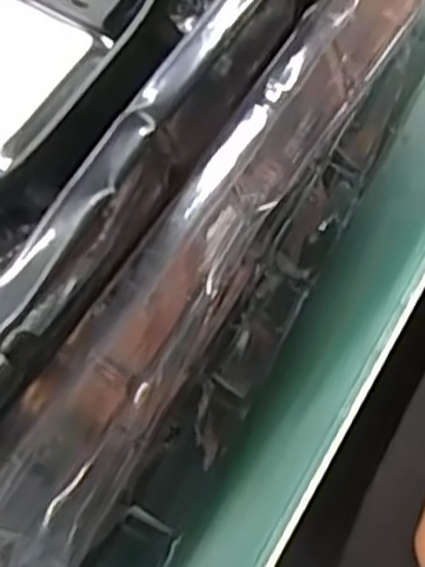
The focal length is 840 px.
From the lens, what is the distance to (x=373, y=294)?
0.665ft

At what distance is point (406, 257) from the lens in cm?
20.4

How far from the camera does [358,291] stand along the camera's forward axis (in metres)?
0.204

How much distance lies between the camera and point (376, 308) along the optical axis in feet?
0.662

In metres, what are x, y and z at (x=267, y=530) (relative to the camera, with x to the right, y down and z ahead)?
(0.012, 0.053, 0.188)

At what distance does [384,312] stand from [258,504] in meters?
0.053

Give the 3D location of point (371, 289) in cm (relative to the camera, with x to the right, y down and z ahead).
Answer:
(3.9, 0.1, 20.3)

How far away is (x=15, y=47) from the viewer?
0.094m

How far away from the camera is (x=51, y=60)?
9.3cm

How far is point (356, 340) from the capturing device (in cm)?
20.1

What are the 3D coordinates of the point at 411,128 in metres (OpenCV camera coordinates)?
(0.052, -0.040, 0.212)

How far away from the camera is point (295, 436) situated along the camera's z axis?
0.197 m

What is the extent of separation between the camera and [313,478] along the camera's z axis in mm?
193

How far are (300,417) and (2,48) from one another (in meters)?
0.127

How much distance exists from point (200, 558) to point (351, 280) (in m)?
0.072
